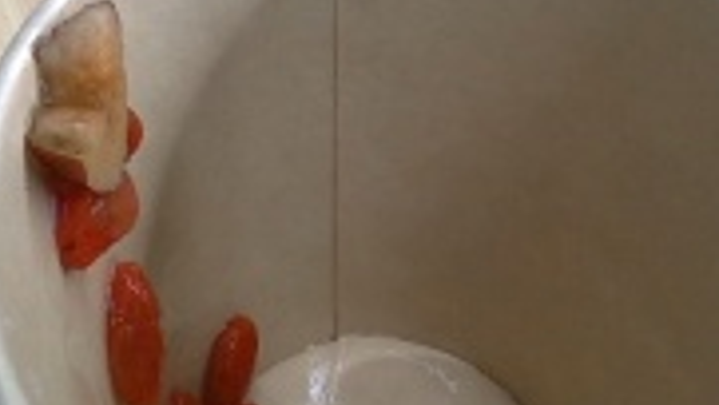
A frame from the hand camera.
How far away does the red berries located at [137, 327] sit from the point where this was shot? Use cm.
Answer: 9.9 cm.
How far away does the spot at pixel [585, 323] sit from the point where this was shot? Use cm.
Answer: 12.9 cm.
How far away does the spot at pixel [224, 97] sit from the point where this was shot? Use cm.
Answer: 11.0 cm.
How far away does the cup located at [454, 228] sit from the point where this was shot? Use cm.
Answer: 14.3 cm.
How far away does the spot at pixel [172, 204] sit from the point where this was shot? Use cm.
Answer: 11.2 cm.
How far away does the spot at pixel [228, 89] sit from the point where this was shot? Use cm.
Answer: 11.0 cm.
